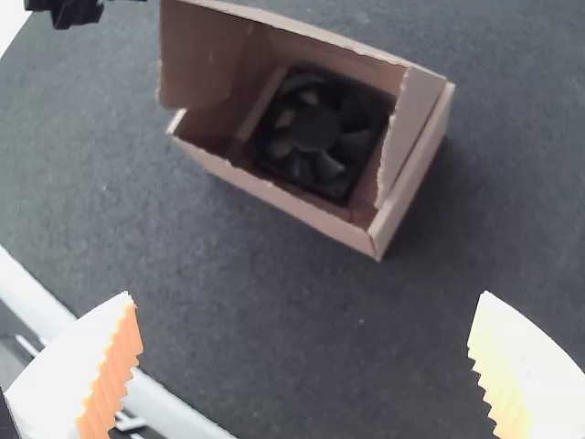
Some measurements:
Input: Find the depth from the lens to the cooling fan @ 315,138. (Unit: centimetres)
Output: ~40.0 cm.
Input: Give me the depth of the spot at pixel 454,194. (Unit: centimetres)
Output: ~39.8 cm.
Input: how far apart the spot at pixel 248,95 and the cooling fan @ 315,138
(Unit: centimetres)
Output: ~8.3 cm.
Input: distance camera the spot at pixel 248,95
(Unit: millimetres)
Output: ~435 mm.
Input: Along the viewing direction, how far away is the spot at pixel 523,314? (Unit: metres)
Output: ~0.365 m.
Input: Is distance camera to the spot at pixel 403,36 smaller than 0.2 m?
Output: No.
